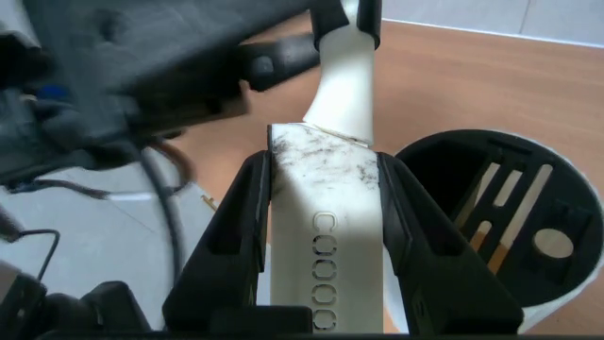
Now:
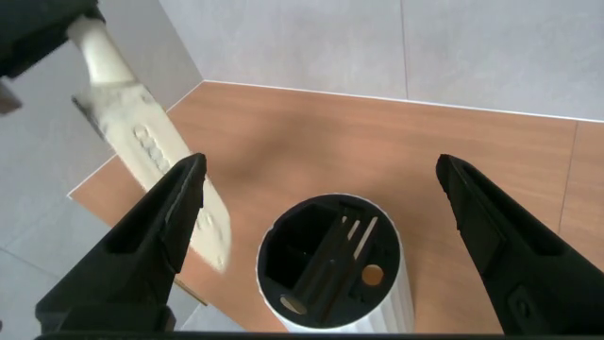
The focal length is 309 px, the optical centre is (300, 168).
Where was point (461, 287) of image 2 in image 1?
hidden
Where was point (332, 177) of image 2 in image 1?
[415, 121]
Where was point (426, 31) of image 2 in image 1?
out of view
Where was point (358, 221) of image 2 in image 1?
[519, 167]
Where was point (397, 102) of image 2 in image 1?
[505, 37]
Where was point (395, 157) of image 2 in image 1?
[498, 104]
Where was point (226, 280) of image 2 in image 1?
hidden
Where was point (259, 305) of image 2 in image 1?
hidden
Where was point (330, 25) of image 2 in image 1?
out of view
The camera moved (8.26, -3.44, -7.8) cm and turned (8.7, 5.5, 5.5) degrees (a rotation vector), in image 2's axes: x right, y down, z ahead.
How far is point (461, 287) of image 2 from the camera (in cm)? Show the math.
In image 1: hidden, so can't triangulate
Estimated depth ≈ 44.3 cm
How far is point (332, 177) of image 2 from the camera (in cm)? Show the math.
In image 1: (415, 121)
Lens distortion: small
Corrected for the turn = (415, 121) rotated by (-8.7, -5.5, -5.5) degrees = (378, 160)
Parallax in x = 378 − 332 = 46 px
Pixels from centre = 378 − 300 = 78 px
Depth = (focal length × move right − pixels from centre × move ahead) ÷ parallax = (309 × 8.26 − 78 × (-7.8)) ÷ 46 = (2552.34 − (-608.4)) ÷ 46 = 3160.74 ÷ 46 = 68.7 cm
